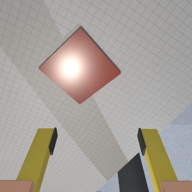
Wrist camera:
the surface at (166, 150) minus the surface at (87, 119) depth ... 99 cm
distance between the tile at (79, 67) and the surface at (87, 119) ... 12 cm
farther item, the surface at (96, 122) vs the tile at (79, 67) ... The surface at (96, 122)
camera range to the surface at (52, 83) ... 31 cm
nearest to cam (the surface at (128, 100)|the surface at (151, 47)) ... The surface at (151, 47)
